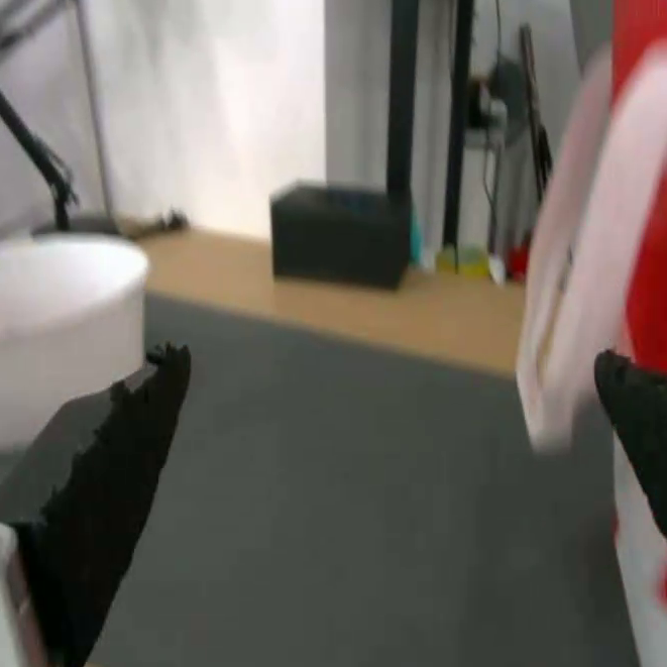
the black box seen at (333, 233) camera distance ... 0.744 metres
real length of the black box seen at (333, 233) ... 0.216 metres
